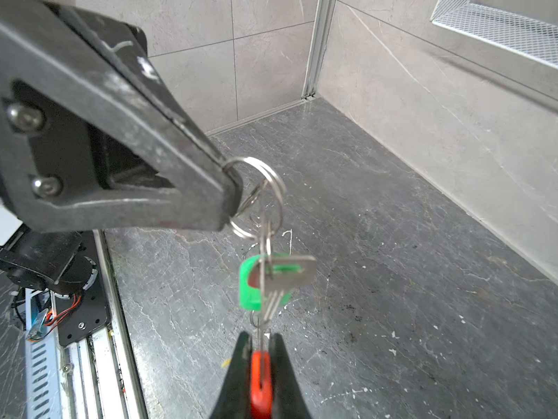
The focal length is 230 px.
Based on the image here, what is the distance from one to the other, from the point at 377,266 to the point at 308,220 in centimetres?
15.5

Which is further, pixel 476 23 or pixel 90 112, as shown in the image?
pixel 476 23

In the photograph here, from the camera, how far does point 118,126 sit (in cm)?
5.9

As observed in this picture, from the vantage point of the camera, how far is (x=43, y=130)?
0.065 metres

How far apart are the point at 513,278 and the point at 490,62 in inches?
14.94

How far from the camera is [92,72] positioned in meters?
0.058

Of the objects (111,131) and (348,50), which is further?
(348,50)

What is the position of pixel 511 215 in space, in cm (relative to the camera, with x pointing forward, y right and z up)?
(52.3, 47.8, -1.3)

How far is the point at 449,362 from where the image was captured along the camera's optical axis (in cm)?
38.7

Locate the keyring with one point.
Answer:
(261, 189)

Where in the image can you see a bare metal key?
(299,270)

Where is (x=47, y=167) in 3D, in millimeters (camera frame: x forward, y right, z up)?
(69, -74, 13)

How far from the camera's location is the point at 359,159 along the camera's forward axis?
635mm

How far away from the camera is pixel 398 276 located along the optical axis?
0.459 meters

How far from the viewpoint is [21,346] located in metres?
0.328

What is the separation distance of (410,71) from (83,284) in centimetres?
79.0

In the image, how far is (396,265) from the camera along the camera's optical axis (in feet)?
1.548

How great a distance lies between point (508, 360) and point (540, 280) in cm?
18.4

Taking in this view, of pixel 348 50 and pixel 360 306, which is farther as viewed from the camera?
pixel 348 50
